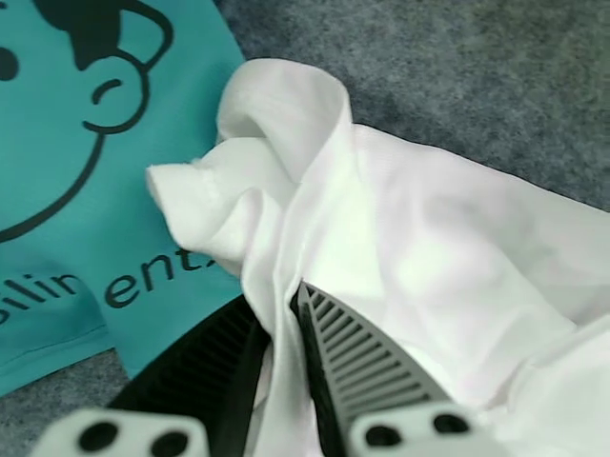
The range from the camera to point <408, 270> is 0.166 m.
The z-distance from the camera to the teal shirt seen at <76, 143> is 0.133 m.
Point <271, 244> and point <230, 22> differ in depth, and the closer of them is point <271, 244>.
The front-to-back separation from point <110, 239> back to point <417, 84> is 0.039 m.
